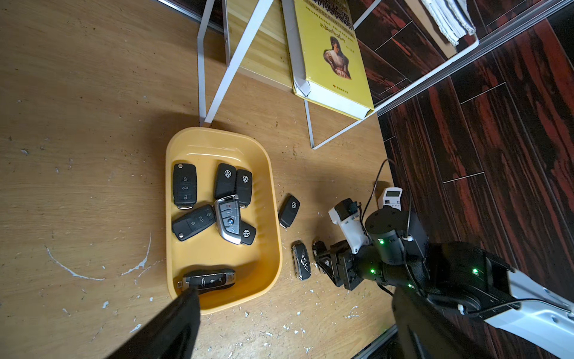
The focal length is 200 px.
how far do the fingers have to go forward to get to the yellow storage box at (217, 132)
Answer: 270mm
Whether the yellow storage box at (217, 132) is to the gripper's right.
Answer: nope
